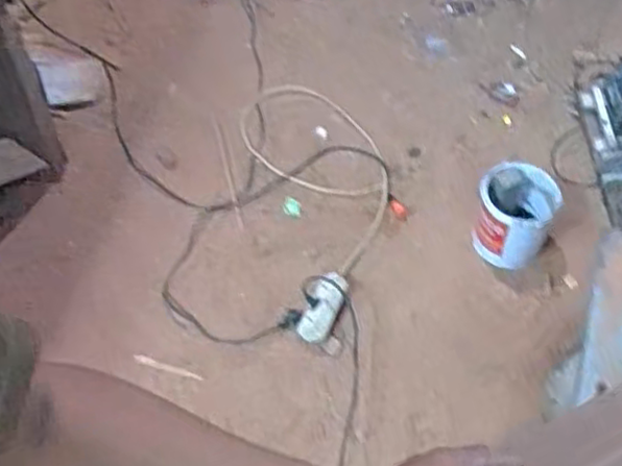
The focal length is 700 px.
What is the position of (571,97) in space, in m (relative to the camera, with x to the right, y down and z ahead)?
(0.812, -0.423, 2.102)

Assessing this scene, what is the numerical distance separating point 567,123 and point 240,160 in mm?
944

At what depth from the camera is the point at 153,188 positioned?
180.6 centimetres

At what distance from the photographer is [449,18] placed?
233.8 centimetres

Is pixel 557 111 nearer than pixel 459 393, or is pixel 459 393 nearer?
pixel 459 393

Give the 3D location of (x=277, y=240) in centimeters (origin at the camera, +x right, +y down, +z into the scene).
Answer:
(-7.8, 1.6, 172.4)

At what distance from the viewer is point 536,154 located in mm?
1918

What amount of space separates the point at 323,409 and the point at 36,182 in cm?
84.6

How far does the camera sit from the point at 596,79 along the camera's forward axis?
2.061m

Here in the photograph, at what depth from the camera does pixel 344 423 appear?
147.5 cm

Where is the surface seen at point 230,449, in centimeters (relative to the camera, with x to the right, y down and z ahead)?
(-5.2, 14.4, 49.1)

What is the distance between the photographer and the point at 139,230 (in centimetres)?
171.9

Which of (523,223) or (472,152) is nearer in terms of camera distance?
(523,223)

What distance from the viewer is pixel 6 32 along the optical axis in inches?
61.94

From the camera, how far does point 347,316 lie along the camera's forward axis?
157.9 cm

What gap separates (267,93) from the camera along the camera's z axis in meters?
1.980

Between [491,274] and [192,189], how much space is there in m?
0.773

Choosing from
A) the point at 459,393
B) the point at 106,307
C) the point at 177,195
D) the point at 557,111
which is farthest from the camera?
the point at 557,111

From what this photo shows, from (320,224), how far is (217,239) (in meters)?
0.251

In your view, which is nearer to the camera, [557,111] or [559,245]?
[559,245]

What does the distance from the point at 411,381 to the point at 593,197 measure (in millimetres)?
741

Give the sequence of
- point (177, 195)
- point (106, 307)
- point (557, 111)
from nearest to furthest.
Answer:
point (106, 307) → point (177, 195) → point (557, 111)

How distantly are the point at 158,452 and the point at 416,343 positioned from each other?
112.3 cm
